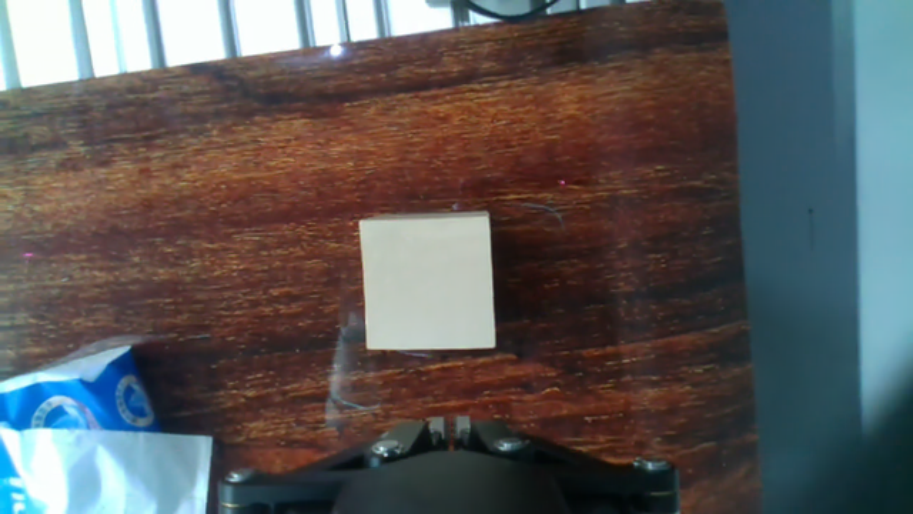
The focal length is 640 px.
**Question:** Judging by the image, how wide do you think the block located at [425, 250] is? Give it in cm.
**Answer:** 5.7 cm

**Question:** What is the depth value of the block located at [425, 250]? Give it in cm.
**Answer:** About 28.4 cm from the camera.

